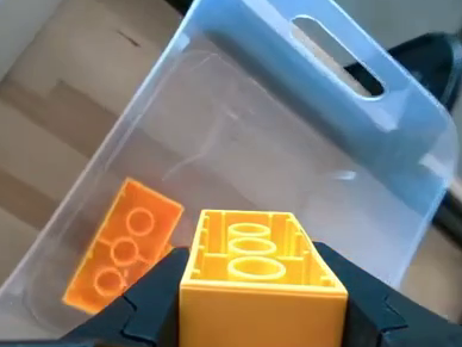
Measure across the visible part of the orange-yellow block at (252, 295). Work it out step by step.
Actual size ≈ 3.2 cm
Endpoints: (179, 290), (346, 303)
Size in pixels = √((346 − 179)² + (303 − 290)²) = 168 px
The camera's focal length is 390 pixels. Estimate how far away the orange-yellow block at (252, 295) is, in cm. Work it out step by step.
Distance = focal length × actual size / size in pixels = 390 × 3.2 / 168 = 7.4 cm
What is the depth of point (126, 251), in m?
0.186
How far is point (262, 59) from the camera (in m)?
0.216
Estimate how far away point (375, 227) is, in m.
0.267
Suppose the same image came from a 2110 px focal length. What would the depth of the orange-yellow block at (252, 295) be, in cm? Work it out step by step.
Distance = focal length × actual size / size in pixels = 2110 × 3.2 / 168 = 40.2 cm
